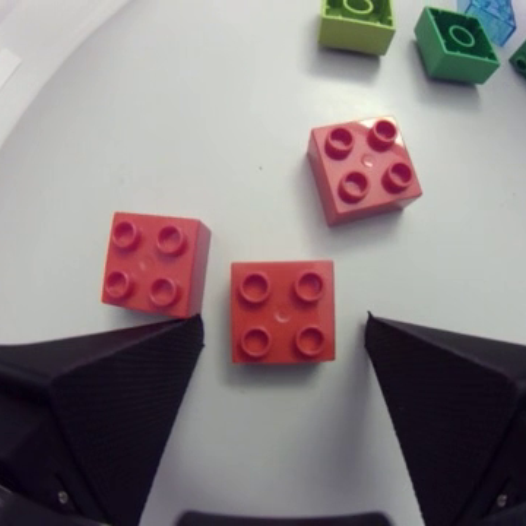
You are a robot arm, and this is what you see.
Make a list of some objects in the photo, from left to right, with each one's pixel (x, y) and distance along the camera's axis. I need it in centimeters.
red toy brick: [157, 265], 10.1 cm
red toy brick: [282, 311], 9.9 cm
red toy brick: [364, 168], 10.6 cm
green toy brick: [367, 27], 11.3 cm
green toy brick: [452, 46], 11.8 cm

